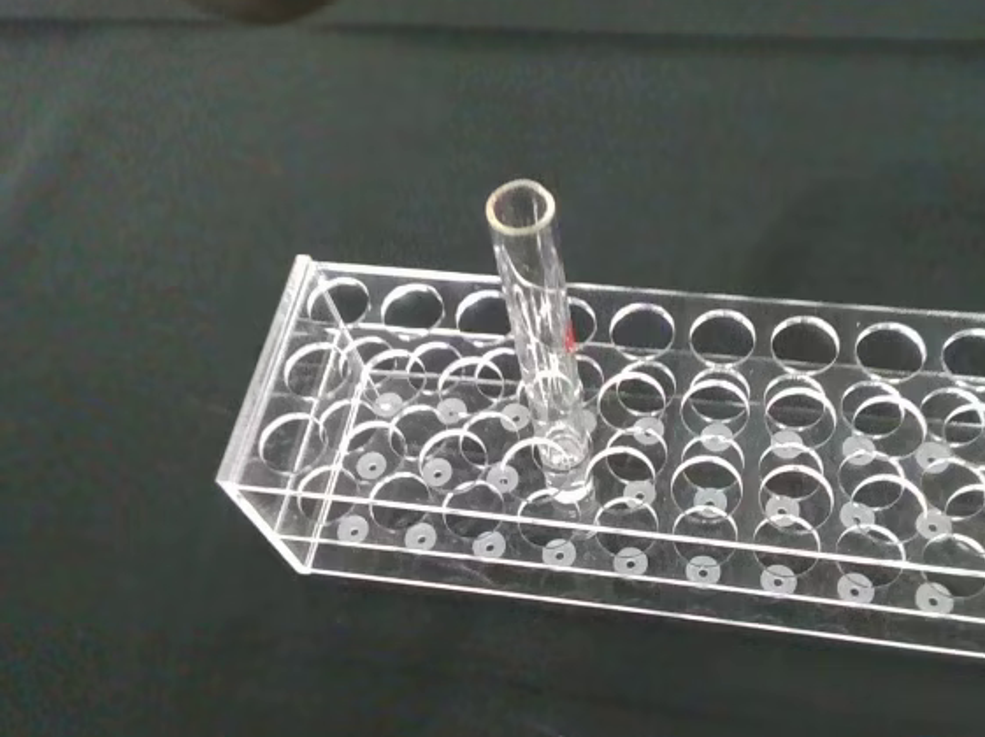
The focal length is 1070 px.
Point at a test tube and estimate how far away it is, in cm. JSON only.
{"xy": [520, 207], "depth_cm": 25.1}
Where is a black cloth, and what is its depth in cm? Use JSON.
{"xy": [938, 172], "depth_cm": 43.1}
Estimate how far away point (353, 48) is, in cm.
49.9
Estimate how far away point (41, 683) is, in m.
0.354
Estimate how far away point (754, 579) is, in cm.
34.6
